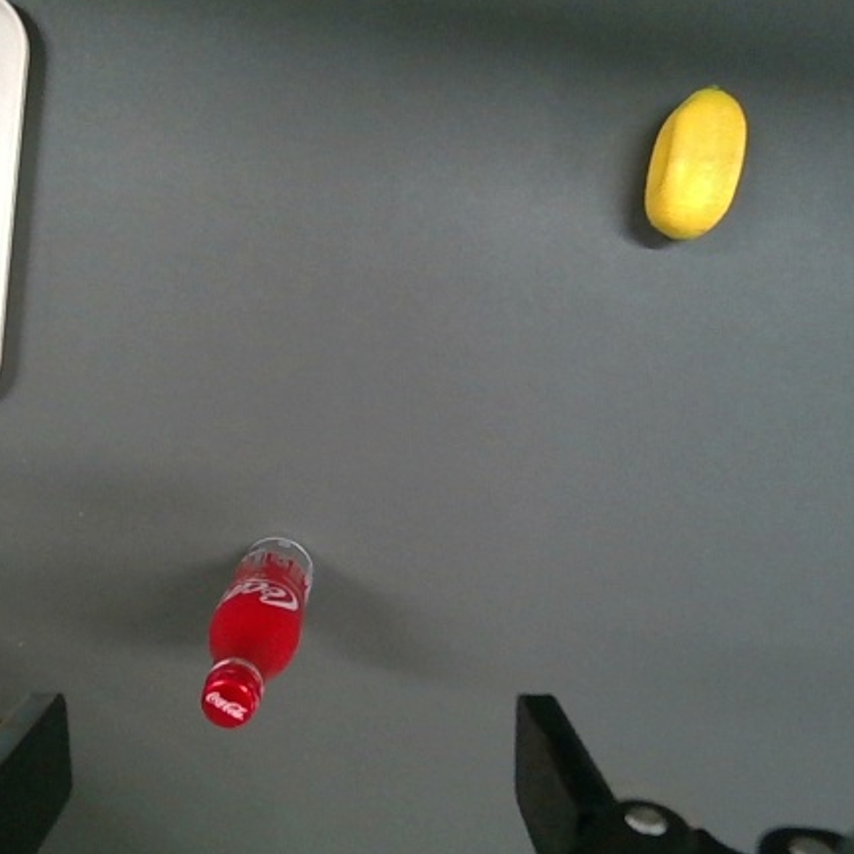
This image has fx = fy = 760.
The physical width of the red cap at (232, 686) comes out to 2.8 cm.
